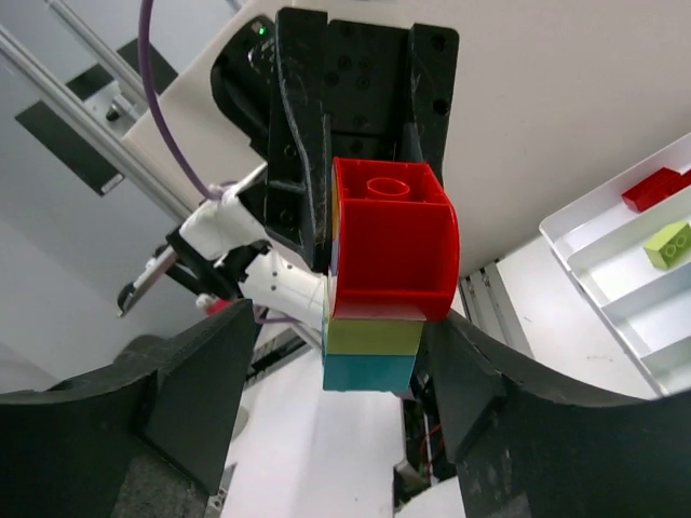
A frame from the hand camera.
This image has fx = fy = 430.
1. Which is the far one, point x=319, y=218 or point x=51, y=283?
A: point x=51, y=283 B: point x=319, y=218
A
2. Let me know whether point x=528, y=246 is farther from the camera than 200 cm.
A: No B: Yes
A
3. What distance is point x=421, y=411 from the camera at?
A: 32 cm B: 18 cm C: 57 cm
C
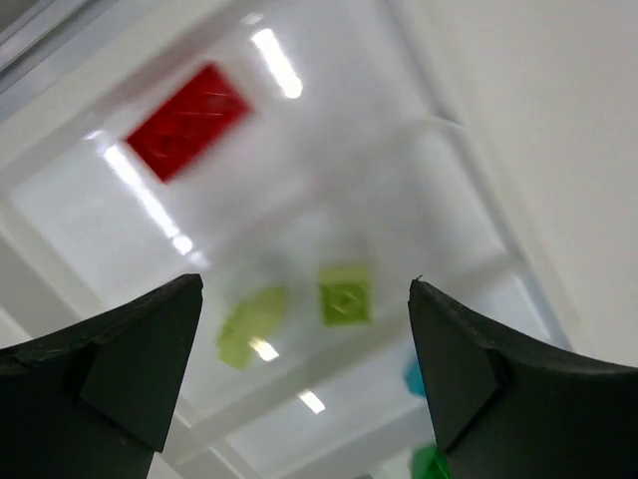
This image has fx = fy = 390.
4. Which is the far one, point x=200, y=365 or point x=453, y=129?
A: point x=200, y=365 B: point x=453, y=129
A
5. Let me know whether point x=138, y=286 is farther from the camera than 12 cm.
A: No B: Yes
B
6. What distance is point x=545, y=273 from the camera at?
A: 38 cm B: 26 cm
B
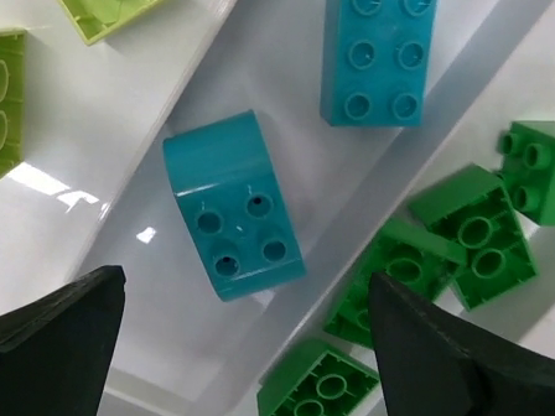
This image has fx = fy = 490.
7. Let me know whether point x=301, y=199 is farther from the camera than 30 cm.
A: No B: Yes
A
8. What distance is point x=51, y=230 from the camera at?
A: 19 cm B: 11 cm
A
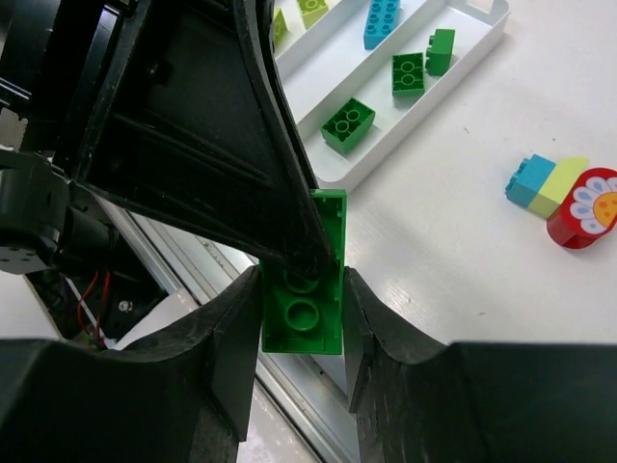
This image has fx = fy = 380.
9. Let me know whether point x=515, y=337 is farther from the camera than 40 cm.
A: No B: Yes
A
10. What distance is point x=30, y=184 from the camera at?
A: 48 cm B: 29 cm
B
